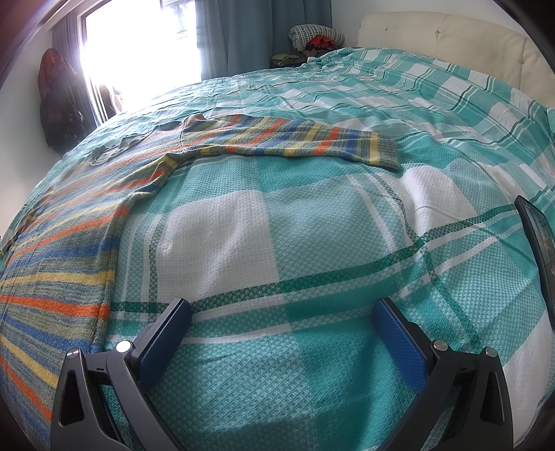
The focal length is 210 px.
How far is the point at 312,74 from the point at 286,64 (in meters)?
1.23

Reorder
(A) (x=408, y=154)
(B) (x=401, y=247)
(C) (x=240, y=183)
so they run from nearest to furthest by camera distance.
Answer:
1. (B) (x=401, y=247)
2. (C) (x=240, y=183)
3. (A) (x=408, y=154)

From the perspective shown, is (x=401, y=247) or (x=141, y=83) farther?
(x=141, y=83)

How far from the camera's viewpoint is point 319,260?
94 mm

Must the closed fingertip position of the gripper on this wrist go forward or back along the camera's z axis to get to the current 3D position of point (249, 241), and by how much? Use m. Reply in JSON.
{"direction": "back", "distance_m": 0.025}

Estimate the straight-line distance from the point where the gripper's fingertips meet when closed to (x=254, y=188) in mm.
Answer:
75

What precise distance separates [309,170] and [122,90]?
326.8 centimetres

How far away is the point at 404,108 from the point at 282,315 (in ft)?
1.53

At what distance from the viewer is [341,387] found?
63 mm

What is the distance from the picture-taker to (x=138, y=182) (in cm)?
18.0

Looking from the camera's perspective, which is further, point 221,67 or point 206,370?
point 221,67

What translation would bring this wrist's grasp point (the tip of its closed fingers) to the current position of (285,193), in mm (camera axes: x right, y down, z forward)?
(3, -65, 9)

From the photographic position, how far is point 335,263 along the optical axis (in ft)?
0.30

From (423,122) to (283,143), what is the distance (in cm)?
28.7

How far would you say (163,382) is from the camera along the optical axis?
6.3 cm

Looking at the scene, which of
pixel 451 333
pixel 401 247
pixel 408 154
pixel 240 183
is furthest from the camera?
pixel 408 154

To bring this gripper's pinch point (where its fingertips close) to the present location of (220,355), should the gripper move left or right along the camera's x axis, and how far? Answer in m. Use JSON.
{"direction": "left", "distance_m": 0.024}

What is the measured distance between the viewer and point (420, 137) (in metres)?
0.21

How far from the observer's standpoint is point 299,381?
6.6 centimetres

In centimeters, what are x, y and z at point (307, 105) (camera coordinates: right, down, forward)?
(5.2, -24.3, 33.8)

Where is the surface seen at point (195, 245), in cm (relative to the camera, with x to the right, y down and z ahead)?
(-4.3, 0.4, 10.5)

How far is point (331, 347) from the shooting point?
0.07m

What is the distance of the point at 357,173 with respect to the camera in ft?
0.50

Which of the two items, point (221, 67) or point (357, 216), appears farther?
point (221, 67)

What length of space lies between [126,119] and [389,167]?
2.932ft

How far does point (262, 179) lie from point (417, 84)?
651 millimetres

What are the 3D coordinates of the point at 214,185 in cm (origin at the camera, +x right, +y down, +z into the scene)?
(-4.9, -4.0, 15.6)
